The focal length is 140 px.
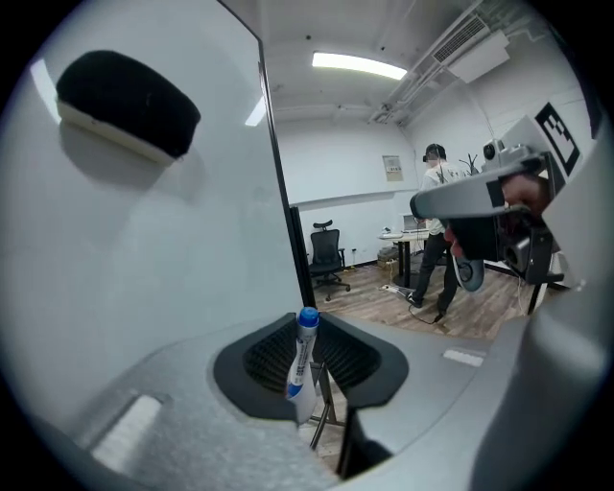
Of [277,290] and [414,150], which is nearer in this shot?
[277,290]

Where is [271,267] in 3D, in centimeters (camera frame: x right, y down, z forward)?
(-5.6, 3.6, 21.9)

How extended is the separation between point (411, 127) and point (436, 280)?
3265 millimetres

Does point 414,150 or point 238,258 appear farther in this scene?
point 414,150

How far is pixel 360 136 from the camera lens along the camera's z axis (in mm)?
2406

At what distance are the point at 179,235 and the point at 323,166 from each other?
108.85 inches

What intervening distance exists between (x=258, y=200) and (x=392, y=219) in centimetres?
315.4

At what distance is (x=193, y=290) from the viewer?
10.5 centimetres

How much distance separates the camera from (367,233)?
273.3 centimetres

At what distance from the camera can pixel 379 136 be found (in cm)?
243.3

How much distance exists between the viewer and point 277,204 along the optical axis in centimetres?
25.8

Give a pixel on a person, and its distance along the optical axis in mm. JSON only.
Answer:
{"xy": [436, 236], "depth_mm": 1110}

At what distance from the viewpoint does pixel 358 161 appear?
2482 mm

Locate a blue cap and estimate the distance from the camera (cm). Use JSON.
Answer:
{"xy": [308, 316], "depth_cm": 9.9}

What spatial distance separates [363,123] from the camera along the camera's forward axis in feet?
7.76

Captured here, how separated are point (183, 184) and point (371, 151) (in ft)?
10.78

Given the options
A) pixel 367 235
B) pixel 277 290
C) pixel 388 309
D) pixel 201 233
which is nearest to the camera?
pixel 201 233

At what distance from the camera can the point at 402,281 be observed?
1.93 metres

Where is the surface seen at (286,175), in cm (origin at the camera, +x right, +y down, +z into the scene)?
(-37.1, -122.4, 240.5)
